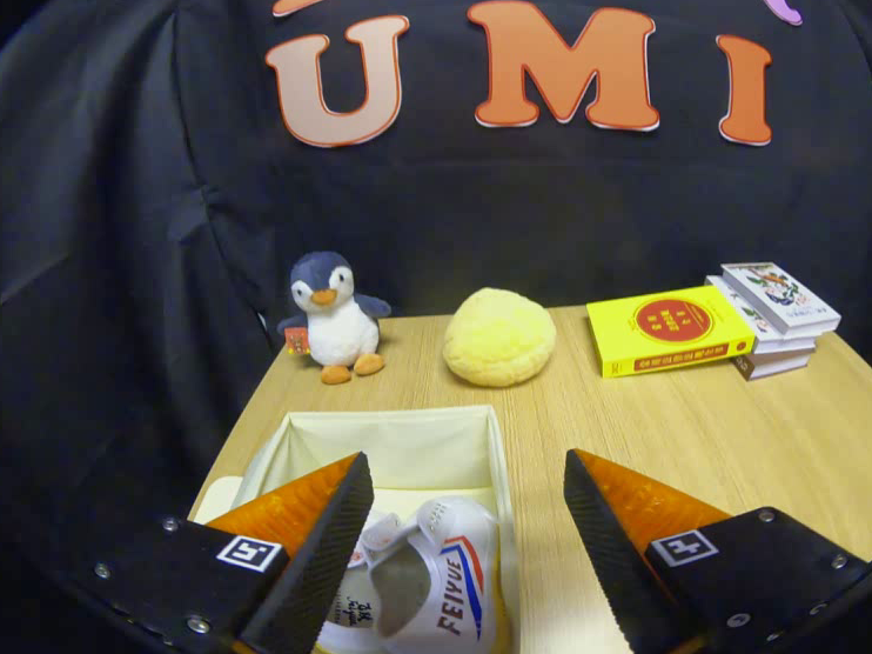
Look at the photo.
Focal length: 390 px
If you listed the objects in the order a Hebrew reader scans a line, which comes last, the yellow book or the penguin plush?
Answer: The penguin plush.
Does nudging the penguin plush on its left side, as the camera sees it, move it closer or farther, relative to the yellow book?
Answer: Closer.
